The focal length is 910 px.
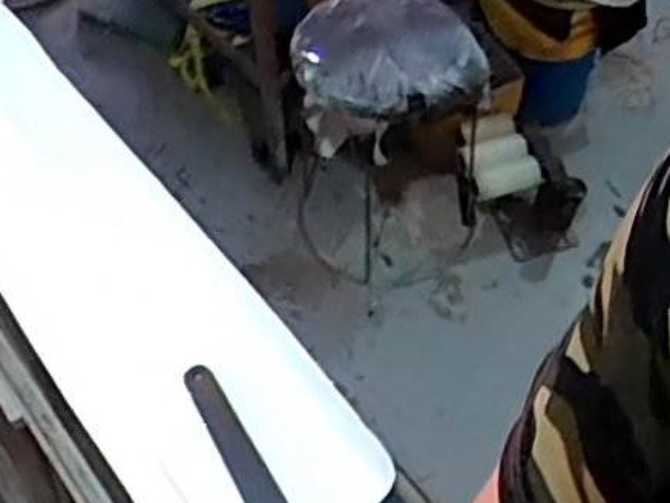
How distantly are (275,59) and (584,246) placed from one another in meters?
0.689

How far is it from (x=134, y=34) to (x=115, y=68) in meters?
0.108

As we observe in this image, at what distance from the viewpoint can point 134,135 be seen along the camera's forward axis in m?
1.881

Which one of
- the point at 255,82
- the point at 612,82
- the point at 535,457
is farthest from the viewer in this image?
the point at 612,82

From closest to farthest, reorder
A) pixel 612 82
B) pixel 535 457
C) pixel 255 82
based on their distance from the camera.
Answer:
pixel 535 457
pixel 255 82
pixel 612 82

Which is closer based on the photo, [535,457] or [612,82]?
[535,457]

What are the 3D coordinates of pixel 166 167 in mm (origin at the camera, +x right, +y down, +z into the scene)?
(-341, -170, 1860)

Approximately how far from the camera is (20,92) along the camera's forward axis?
3.024 ft

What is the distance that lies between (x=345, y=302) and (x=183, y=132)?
51.4 cm

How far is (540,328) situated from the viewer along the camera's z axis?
1626mm

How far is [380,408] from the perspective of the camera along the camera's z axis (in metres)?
1.547

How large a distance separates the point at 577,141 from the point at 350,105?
650 mm

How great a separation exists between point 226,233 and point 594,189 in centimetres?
73.3

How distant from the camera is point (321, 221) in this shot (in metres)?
1.856

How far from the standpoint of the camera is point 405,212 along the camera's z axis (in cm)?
177.5

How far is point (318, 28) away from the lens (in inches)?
57.69

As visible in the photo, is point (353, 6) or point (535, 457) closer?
point (535, 457)

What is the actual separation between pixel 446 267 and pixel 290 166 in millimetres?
406

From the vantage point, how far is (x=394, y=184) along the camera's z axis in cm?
180.8

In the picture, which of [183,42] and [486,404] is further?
[183,42]

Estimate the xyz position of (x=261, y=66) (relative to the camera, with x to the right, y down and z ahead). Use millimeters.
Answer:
(-143, -360, 1774)

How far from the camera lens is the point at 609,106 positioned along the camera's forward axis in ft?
6.020

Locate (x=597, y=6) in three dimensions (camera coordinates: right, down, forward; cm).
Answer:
(46.8, -43.6, 159.1)
